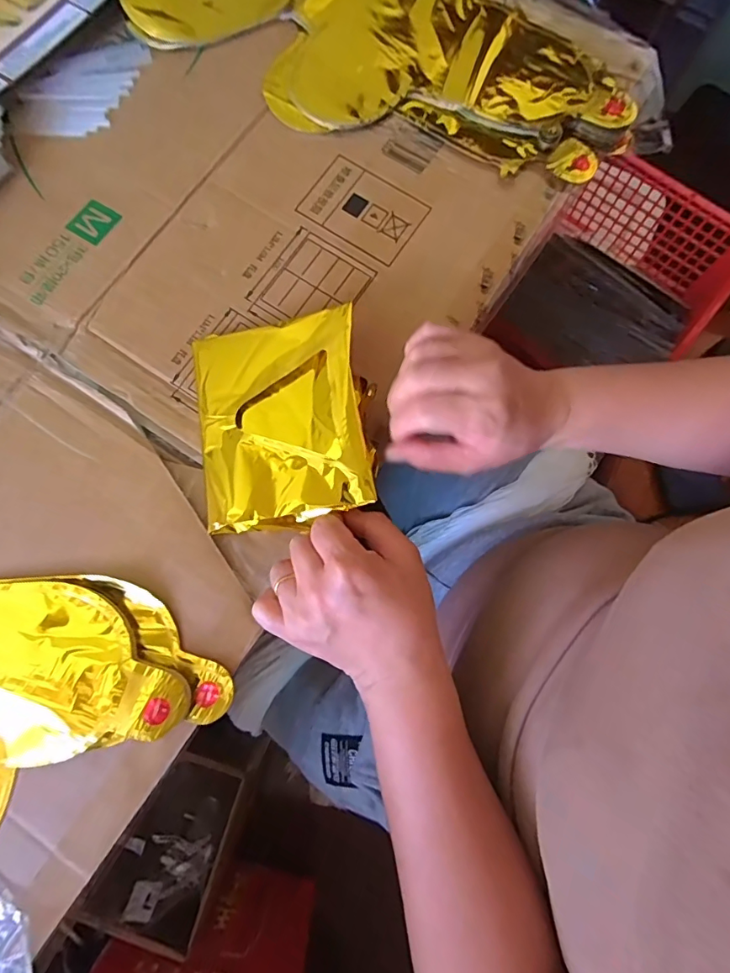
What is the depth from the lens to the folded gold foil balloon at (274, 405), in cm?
33.3
